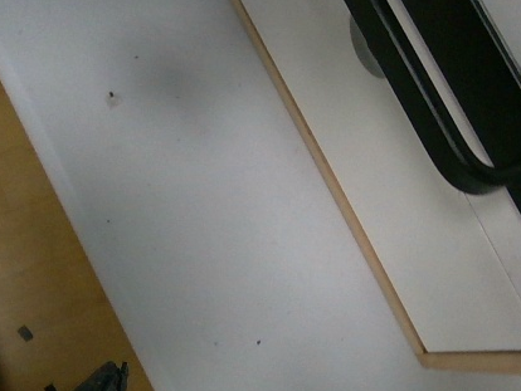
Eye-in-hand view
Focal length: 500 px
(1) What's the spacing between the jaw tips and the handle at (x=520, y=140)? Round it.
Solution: Approximately 0.13 m.
